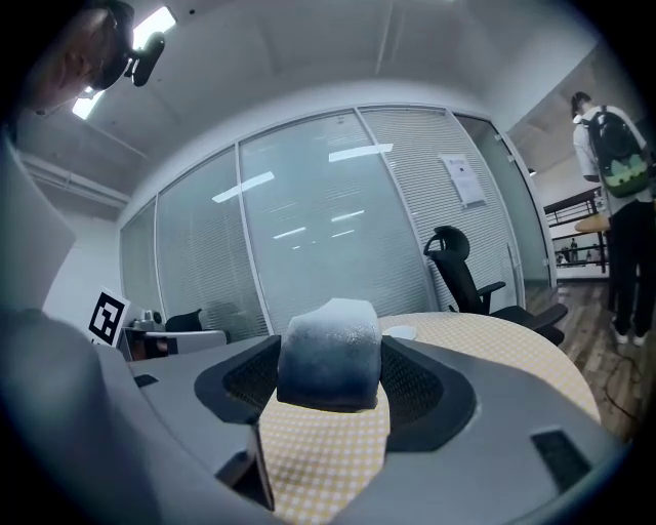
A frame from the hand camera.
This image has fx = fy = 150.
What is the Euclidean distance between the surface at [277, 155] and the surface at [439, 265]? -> Approximately 133.4 cm
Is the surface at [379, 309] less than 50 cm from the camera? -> Nope
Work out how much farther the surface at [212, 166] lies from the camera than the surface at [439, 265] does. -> Approximately 29.1 cm
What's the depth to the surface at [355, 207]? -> Approximately 97.0 cm
